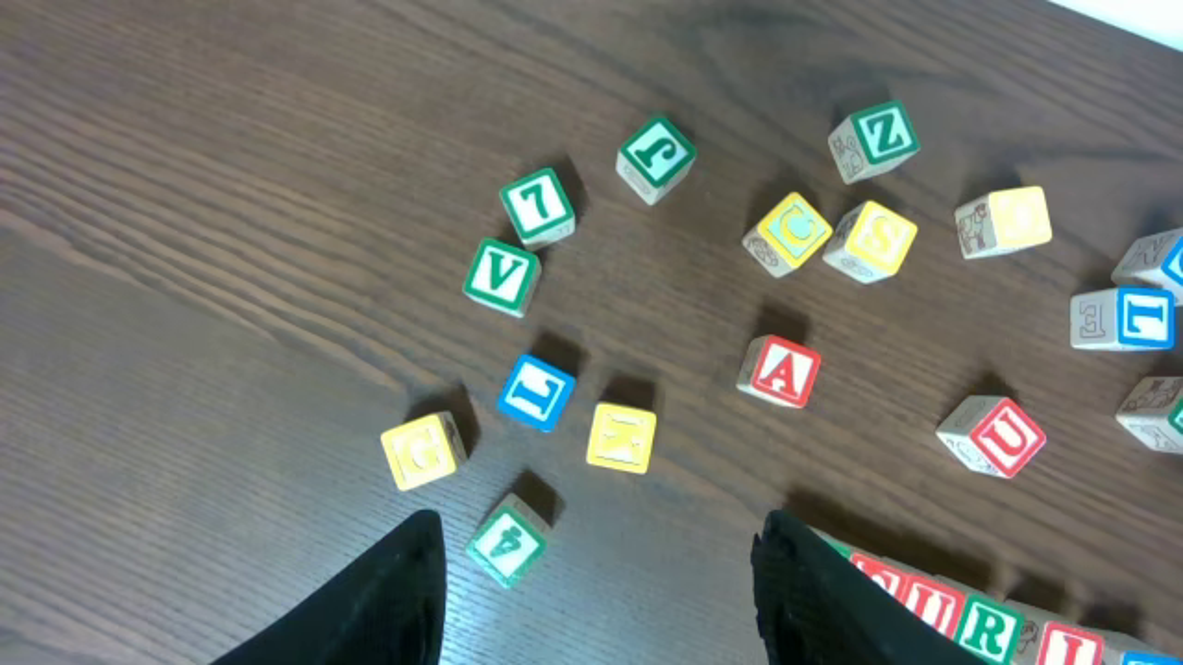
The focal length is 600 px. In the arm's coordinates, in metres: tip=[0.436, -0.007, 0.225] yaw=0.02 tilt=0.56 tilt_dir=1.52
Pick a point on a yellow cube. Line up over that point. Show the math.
Yellow cube: at (621, 425)
Spot straight below the gripper: (574, 440)
Offset right in the image ≈ 0.023 m
Offset up in the image ≈ 0.010 m
Image right, in the arm's axes = (cos(yaw), sin(yaw)) = (cos(0.02), sin(0.02)) = (1.000, 0.020)
Image up, in the arm's axes = (-sin(yaw), cos(yaw)) = (-0.020, 1.000)
Move = offset right · image right + offset up · image up = 0.023 · (1.000, 0.020) + 0.010 · (-0.020, 1.000) = (0.023, 0.010) m
Goal = tip + move = (0.436, -0.007) + (0.023, 0.010) = (0.459, 0.003) m
Length of the move = √(0.023² + 0.010²) = 0.025 m
Lined up before moving (within 0.02 m)? 0.025 ≥ 0.02, so no
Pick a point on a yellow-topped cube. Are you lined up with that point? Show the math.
Yellow-topped cube: at (790, 233)
Spot straight below the gripper: (574, 440)
Offset right in the image ≈ 0.108 m
Offset up in the image ≈ 0.107 m
Image right, in the arm's axes = (cos(yaw), sin(yaw)) = (cos(0.02), sin(0.02)) = (1.000, 0.020)
Image up, in the arm's axes = (-sin(yaw), cos(yaw)) = (-0.020, 1.000)
Move = offset right · image right + offset up · image up = 0.108 · (1.000, 0.020) + 0.107 · (-0.020, 1.000) = (0.106, 0.109) m
Goal = tip + move = (0.436, -0.007) + (0.106, 0.109) = (0.542, 0.102) m
Length of the move = √(0.106² + 0.109²) = 0.152 m
Lined up (within 0.02 m)? 0.152 ≥ 0.02, so no
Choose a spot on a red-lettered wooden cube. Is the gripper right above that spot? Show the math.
Red-lettered wooden cube: at (779, 372)
Spot straight below the gripper: (574, 440)
Offset right in the image ≈ 0.102 m
Offset up in the image ≈ 0.037 m
Image right, in the arm's axes = (cos(yaw), sin(yaw)) = (cos(0.02), sin(0.02)) = (1.000, 0.020)
Image up, in the arm's axes = (-sin(yaw), cos(yaw)) = (-0.020, 1.000)
Move = offset right · image right + offset up · image up = 0.102 · (1.000, 0.020) + 0.037 · (-0.020, 1.000) = (0.101, 0.039) m
Goal = tip + move = (0.436, -0.007) + (0.101, 0.039) = (0.537, 0.032) m
Length of the move = √(0.101² + 0.039²) = 0.108 m
Lined up (within 0.02 m)? 0.108 ≥ 0.02, so no
